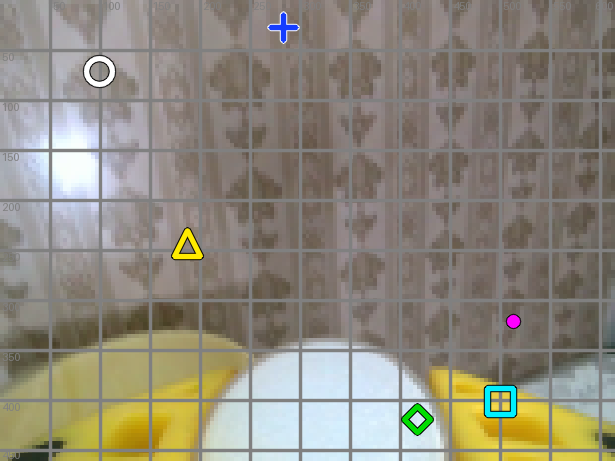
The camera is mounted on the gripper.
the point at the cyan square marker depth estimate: 2.9 inches
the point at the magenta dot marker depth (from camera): 30.0 inches
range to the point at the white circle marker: 17.0 inches
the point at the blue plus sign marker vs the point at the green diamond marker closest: the point at the green diamond marker
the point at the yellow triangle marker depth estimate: 20.4 inches
